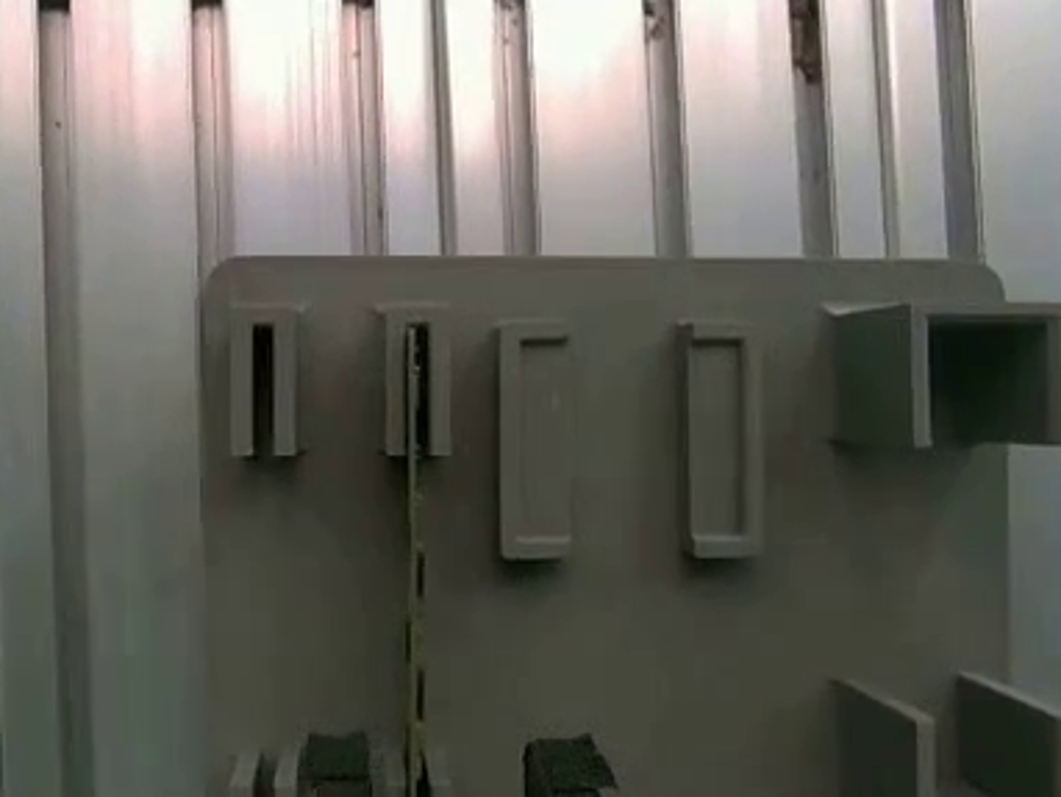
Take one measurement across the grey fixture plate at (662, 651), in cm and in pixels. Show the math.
Actual size ~ 20.4 cm
Opposite edges: (209, 631), (1004, 631)
Size in the image = 1004 - 209 = 795 px
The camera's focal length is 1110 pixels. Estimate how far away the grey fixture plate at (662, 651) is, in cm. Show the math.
Distance = focal length * actual size / size in the image = 1110 * 20.4 / 795 = 28.5 cm
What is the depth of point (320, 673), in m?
0.275
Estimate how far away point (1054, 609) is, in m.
0.288
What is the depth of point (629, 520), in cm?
27.8
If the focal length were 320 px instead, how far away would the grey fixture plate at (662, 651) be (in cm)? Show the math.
Distance = focal length * actual size / size in the image = 320 * 20.4 / 795 = 8.2 cm
